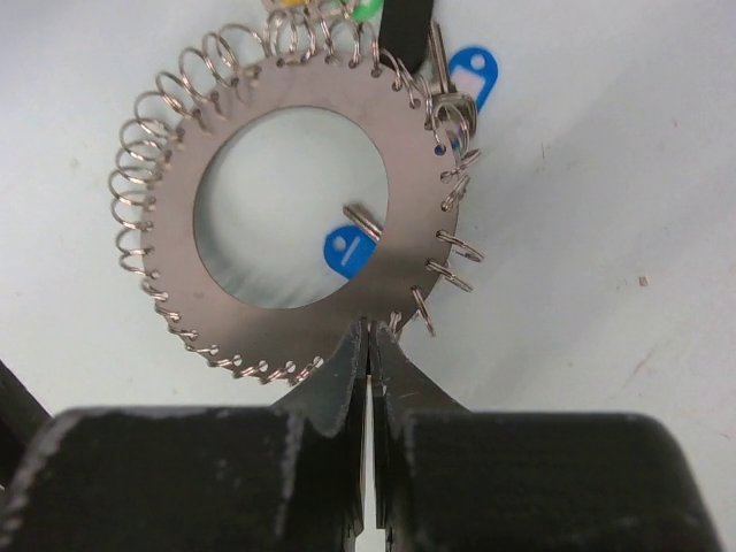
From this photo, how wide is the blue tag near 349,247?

About 21 mm

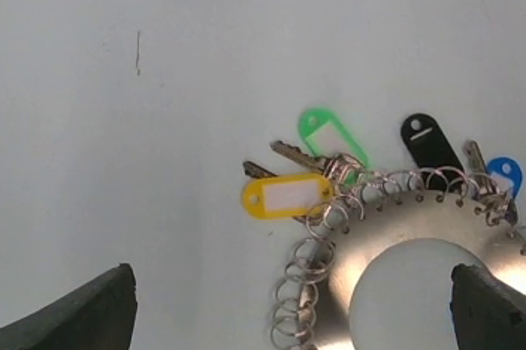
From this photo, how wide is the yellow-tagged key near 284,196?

About 22 mm

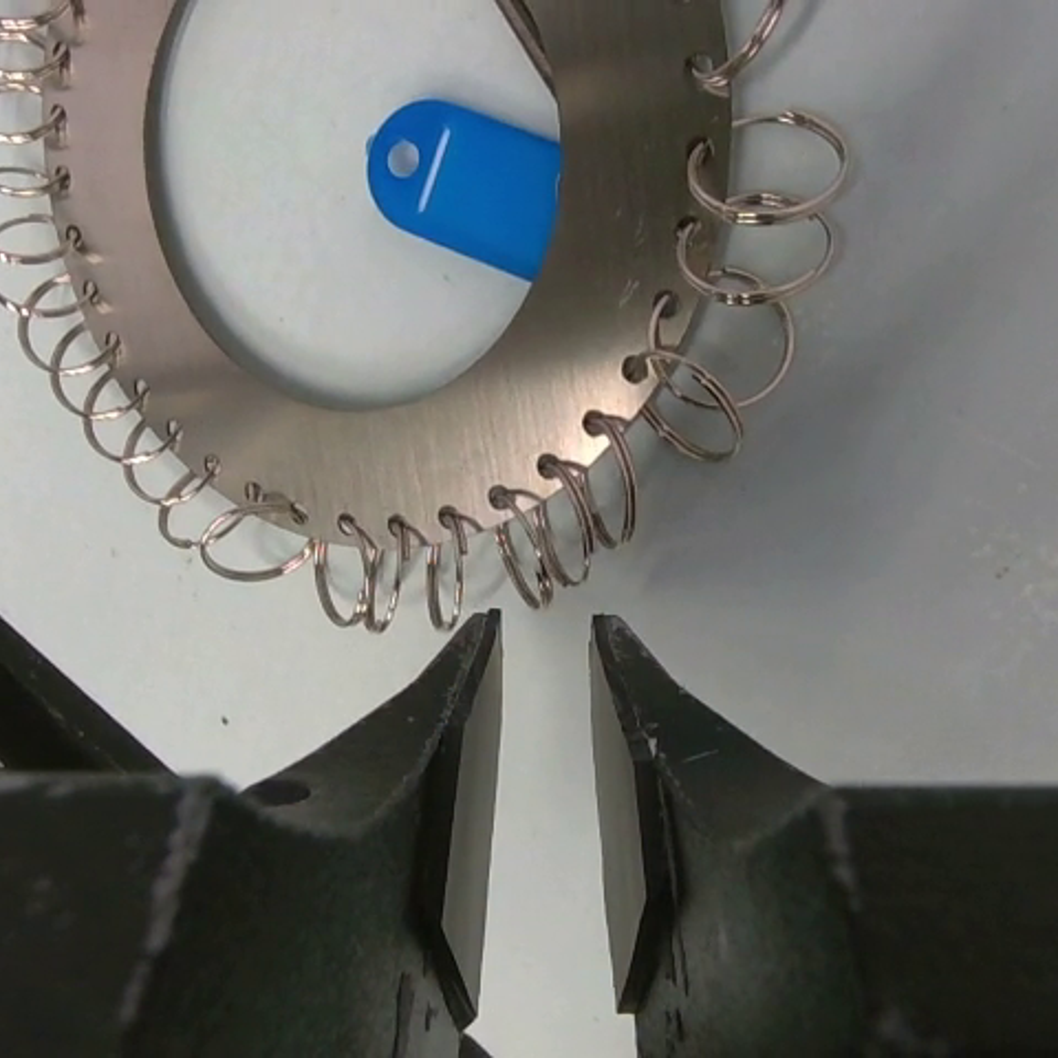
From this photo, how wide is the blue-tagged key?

About 23 mm

